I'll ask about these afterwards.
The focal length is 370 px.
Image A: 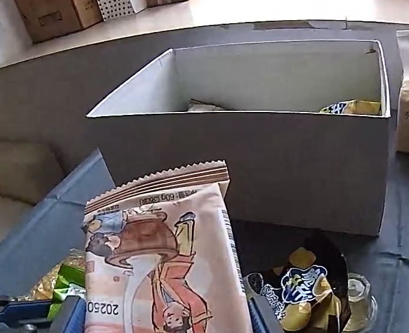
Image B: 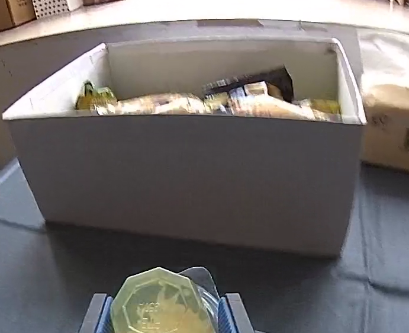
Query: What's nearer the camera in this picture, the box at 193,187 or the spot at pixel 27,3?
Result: The box at 193,187
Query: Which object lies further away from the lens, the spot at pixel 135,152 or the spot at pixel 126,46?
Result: The spot at pixel 126,46
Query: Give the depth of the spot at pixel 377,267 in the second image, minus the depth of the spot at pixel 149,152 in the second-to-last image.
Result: -92 mm
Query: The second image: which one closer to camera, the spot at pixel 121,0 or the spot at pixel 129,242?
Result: The spot at pixel 129,242
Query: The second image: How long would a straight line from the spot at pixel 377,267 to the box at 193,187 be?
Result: 161 mm
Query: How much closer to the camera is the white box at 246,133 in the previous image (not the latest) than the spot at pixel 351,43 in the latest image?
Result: 133 mm
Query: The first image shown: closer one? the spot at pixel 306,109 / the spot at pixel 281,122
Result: The spot at pixel 281,122
